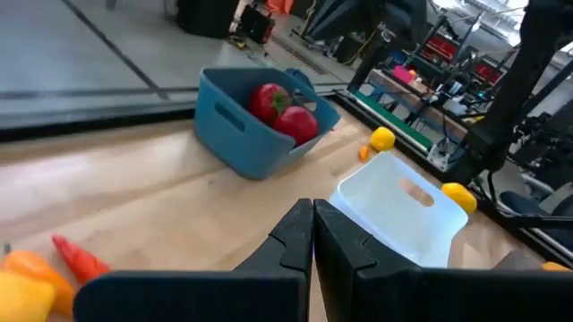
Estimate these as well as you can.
depth at the surface at (x=274, y=43): 4700 millimetres
the surface at (x=183, y=197) vs the surface at (x=291, y=50) nearer: The surface at (x=183, y=197)
range the surface at (x=183, y=197) to the surface at (x=277, y=278): 269 millimetres
the surface at (x=370, y=23) compared to the surface at (x=277, y=278), nearer: The surface at (x=277, y=278)
Euclidean the surface at (x=291, y=50)–the surface at (x=370, y=23): 4800 millimetres
d_depth(the surface at (x=192, y=86), the surface at (x=389, y=303)): 2415 millimetres
distance between the surface at (x=192, y=86) and the surface at (x=274, y=43): 2653 millimetres
